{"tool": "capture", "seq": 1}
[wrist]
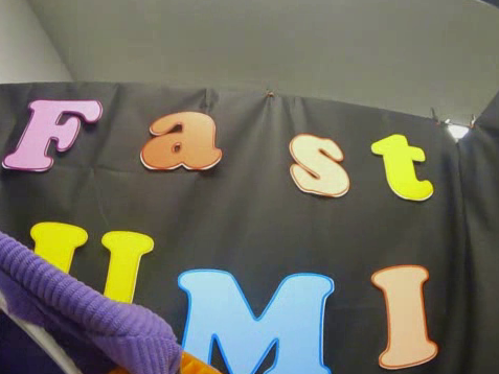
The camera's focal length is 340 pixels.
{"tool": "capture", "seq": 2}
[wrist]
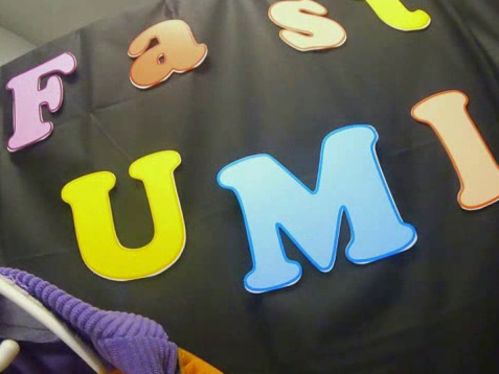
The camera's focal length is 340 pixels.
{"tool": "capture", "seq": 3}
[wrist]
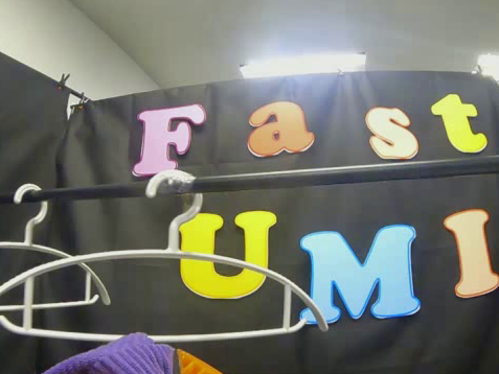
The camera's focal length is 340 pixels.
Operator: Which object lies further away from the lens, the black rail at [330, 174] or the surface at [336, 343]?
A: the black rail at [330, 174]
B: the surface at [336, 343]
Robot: B
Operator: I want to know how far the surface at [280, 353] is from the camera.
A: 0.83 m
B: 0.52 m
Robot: A
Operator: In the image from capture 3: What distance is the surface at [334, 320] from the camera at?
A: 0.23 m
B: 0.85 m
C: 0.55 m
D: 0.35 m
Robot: B
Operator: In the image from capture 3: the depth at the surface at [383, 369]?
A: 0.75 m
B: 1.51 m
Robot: A
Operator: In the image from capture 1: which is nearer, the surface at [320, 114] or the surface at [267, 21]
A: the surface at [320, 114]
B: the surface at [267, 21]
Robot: A
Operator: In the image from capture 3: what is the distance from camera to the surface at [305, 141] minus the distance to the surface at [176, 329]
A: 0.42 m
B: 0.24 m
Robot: B
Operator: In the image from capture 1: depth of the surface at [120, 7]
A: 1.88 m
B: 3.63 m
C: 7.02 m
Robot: A
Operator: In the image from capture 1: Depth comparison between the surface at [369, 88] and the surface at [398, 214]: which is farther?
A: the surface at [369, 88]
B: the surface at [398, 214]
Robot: A
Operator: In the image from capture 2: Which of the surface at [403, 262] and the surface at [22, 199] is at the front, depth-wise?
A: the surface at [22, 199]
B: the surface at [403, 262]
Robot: B
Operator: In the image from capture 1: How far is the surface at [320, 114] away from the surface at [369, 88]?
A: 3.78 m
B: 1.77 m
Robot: B
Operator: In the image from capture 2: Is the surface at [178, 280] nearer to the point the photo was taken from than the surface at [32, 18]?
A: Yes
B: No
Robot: A
